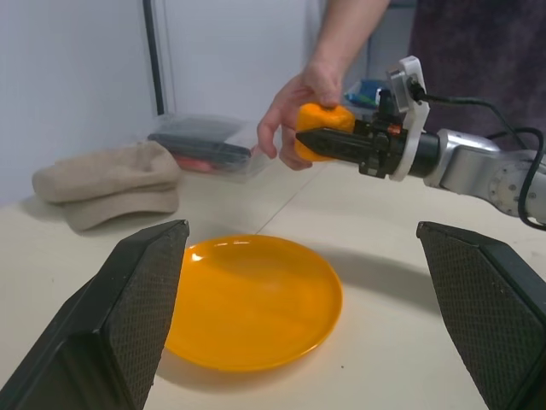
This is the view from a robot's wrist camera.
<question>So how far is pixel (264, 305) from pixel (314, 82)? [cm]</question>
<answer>24.5</answer>
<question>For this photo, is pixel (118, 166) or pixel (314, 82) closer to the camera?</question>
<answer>pixel (314, 82)</answer>
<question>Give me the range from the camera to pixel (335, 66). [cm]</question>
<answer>41.5</answer>
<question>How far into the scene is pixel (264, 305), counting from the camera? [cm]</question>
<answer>34.7</answer>
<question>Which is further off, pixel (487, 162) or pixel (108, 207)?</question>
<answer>pixel (108, 207)</answer>
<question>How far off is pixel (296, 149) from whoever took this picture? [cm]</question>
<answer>36.3</answer>
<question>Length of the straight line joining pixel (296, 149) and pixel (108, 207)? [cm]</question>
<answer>28.3</answer>
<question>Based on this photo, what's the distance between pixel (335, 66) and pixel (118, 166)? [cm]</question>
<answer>34.8</answer>
